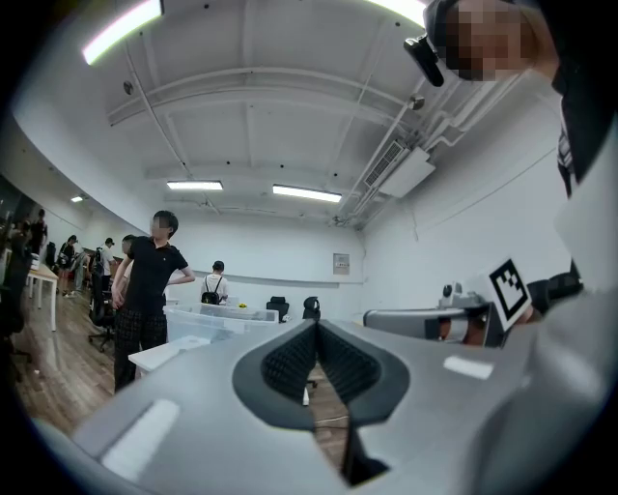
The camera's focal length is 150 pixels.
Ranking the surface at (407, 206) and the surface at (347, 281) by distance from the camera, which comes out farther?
the surface at (347, 281)
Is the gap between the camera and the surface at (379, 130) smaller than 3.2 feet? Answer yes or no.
no
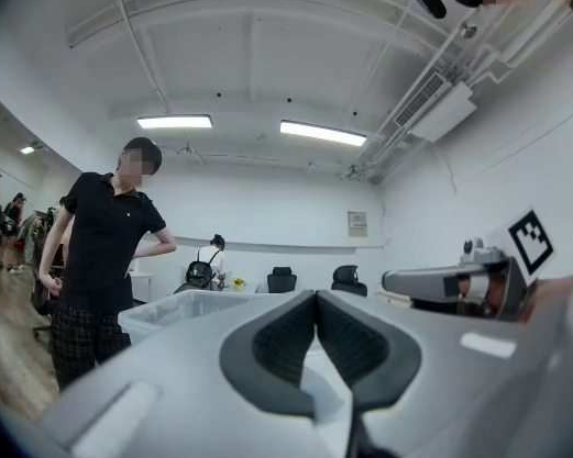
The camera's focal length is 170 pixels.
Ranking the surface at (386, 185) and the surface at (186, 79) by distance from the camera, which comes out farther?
the surface at (386, 185)
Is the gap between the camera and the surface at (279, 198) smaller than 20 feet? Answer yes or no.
yes
